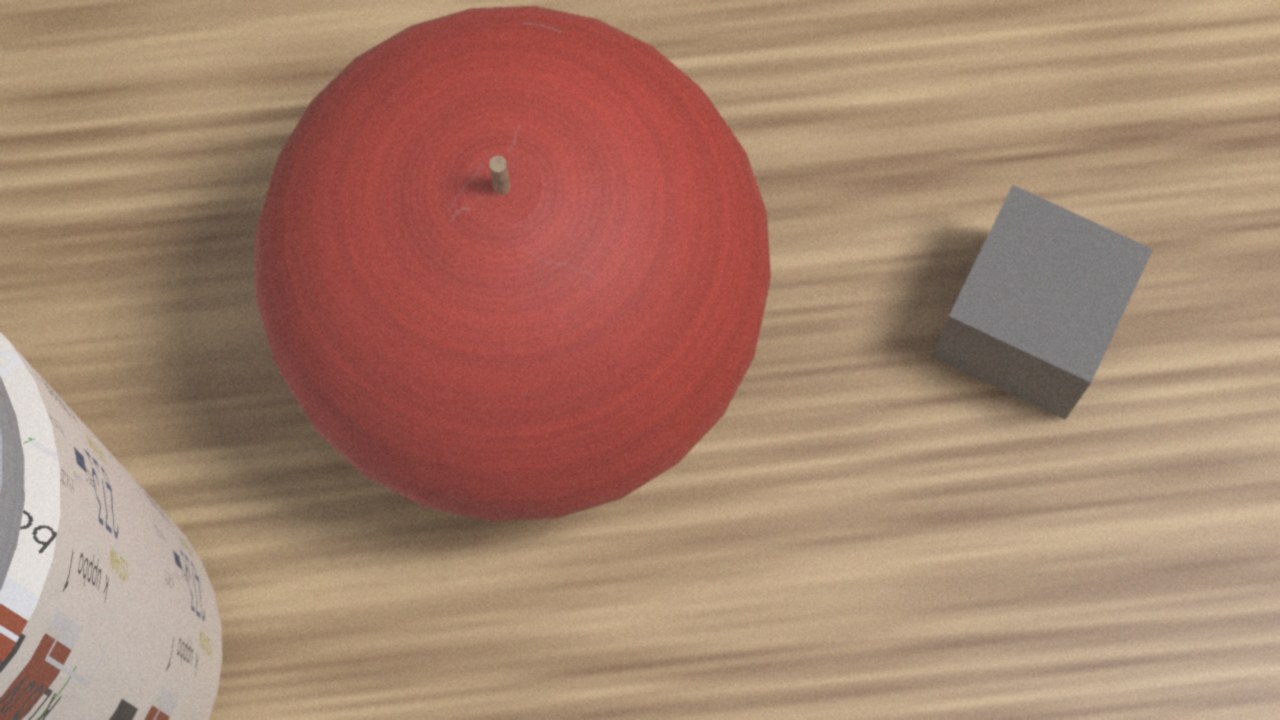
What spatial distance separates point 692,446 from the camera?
0.403 meters

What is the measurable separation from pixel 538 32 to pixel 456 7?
0.255ft

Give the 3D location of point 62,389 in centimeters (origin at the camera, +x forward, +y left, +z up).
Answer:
(44.2, 10.3, -0.5)

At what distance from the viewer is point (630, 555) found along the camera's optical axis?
43.4cm

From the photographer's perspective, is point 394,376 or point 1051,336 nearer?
point 394,376

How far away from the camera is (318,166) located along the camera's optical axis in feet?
1.252

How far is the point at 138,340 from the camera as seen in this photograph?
1.458 ft

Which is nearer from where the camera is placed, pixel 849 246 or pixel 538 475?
pixel 538 475

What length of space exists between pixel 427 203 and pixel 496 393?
0.099 ft

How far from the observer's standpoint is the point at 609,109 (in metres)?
0.378

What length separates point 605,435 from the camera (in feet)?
1.246

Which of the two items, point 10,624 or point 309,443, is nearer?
point 10,624

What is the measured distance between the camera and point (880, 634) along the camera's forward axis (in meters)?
0.431

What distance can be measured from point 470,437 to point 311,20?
11.8 centimetres

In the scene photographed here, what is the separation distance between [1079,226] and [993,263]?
1.6 cm

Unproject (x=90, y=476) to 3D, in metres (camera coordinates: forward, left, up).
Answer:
(0.327, 0.072, -0.015)

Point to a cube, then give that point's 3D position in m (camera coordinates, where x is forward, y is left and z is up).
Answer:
(1041, 302), at (0.419, -0.068, 0.010)

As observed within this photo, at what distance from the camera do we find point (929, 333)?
1.460 ft
